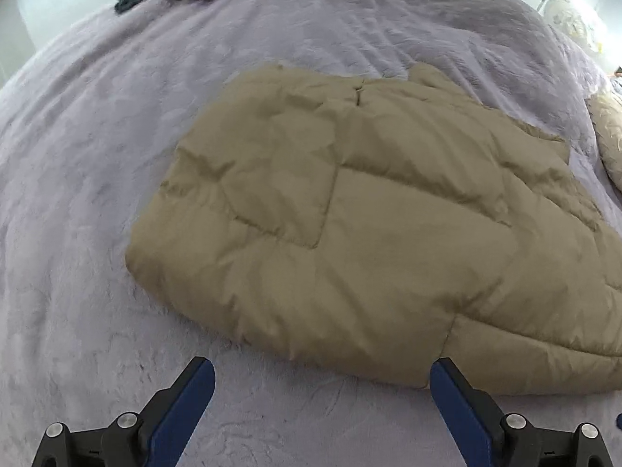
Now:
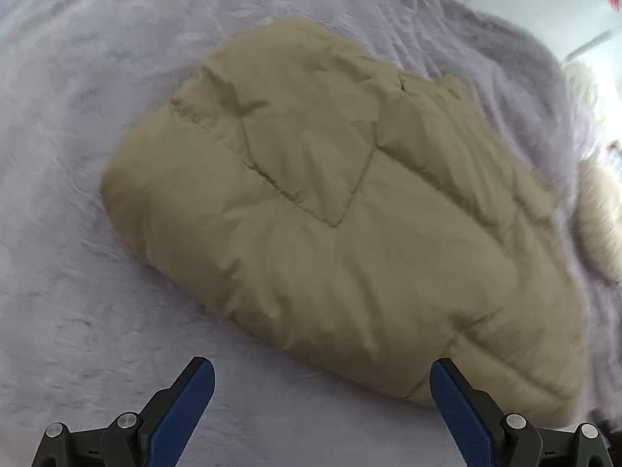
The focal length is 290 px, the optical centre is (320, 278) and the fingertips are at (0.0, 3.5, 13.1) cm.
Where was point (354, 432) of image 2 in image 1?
[388, 426]
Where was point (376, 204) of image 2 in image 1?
[346, 217]
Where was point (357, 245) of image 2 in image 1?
[333, 258]
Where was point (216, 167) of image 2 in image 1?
[205, 227]
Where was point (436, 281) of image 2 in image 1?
[414, 272]
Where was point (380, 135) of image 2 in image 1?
[340, 154]
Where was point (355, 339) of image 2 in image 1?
[347, 341]
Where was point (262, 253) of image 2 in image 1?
[255, 285]
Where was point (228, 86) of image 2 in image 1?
[200, 158]
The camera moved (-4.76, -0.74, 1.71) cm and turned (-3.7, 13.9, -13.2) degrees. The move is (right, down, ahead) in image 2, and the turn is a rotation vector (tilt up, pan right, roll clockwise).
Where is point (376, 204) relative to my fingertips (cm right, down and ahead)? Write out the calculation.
Match in image 1: (346, 217)
Lens distortion: small
Corrected for the turn = (346, 217) rotated by (3.7, -13.9, 13.2) degrees = (291, 197)
Parallax in x = 291 − 376 = -85 px
Pixels from centre = 291 − 320 = -29 px
Depth = (focal length × move right − pixels from centre × move ahead) / parallax = (290 × (-4.76) − (-29) × 1.71) / (-85) = (-1380.4 − (-49.59)) / (-85) = -1330.81 / (-85) = 15.7 cm
Right of the camera = (x − centre x) × depth / focal length = (376 − 320) × 15.7 / 290 = 3.0 cm
Down from the camera = (y − centre y) × depth / focal length = (204 − 278) × 15.7 / 290 = -4.0 cm
From the fingertips = (right, down, depth) − fingertips = (3.0, -4.0, 15.7) − (0.0, 3.5, 13.1) = (3.0, -7.5, 2.6) cm
Would closing now pinch that exact spot? no
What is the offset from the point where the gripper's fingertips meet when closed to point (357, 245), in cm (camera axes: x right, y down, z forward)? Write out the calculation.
Match in image 1: (333, 258)
Lens distortion: small
Corrected for the turn = (333, 258) rotated by (3.7, -13.9, 13.2) degrees = (269, 234)
Parallax in x = 269 − 357 = -88 px
Pixels from centre = 269 − 320 = -51 px
Depth = (focal length × move right − pixels from centre × move ahead) / parallax = (290 × (-4.76) − (-51) × 1.71) / (-88) = (-1380.4 − (-87.21)) / (-88) = -1293.19 / (-88) = 14.7 cm
Right of the camera = (x − centre x) × depth / focal length = (357 − 320) × 14.7 / 290 = 1.9 cm
Down from the camera = (y − centre y) × depth / focal length = (245 − 278) × 14.7 / 290 = -1.7 cm
From the fingertips = (right, down, depth) − fingertips = (1.9, -1.7, 14.7) − (0.0, 3.5, 13.1) = (1.9, -5.2, 1.6) cm
Would closing now pinch that exact spot? no
